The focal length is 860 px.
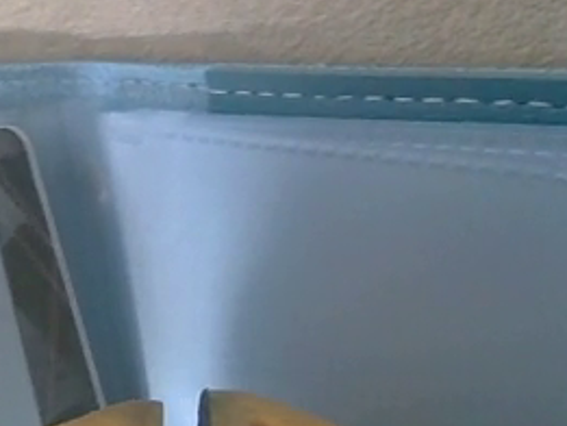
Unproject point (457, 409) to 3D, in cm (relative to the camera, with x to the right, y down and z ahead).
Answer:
(1.7, 1.9, 8.9)

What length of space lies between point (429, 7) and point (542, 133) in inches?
0.61

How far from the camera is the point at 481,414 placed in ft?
0.287

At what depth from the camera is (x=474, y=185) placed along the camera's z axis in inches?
3.11

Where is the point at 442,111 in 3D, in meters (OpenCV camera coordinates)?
(0.014, -0.009, 0.080)

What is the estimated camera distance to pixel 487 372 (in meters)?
0.085

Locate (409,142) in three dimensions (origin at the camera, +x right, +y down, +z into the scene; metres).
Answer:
(0.012, -0.007, 0.081)

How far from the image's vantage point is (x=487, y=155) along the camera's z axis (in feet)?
0.254

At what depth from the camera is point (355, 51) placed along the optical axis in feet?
0.281

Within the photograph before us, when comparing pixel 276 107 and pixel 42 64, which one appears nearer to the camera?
pixel 276 107

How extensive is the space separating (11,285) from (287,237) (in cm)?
4.5

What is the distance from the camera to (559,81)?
74mm

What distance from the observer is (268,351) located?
10.1 cm

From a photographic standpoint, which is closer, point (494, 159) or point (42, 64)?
point (494, 159)

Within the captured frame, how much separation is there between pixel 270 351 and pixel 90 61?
42 millimetres

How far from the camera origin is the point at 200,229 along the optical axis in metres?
0.100

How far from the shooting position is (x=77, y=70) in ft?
0.347

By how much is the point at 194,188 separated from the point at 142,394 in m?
0.035

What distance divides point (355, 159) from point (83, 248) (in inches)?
1.70

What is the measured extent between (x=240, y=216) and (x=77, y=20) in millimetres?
34
